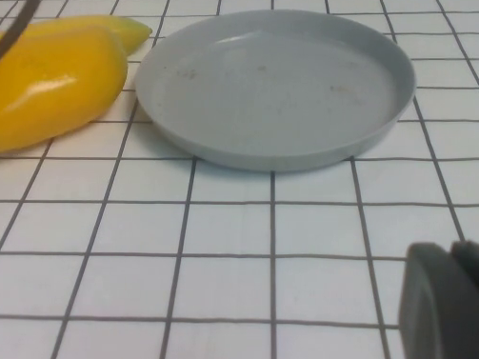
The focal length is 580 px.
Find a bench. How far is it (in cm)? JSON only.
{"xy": [213, 273], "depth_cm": 29.5}
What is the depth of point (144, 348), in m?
0.26
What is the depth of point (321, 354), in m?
0.26
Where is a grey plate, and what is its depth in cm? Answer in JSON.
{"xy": [274, 159], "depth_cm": 33.9}
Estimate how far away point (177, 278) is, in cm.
29.4
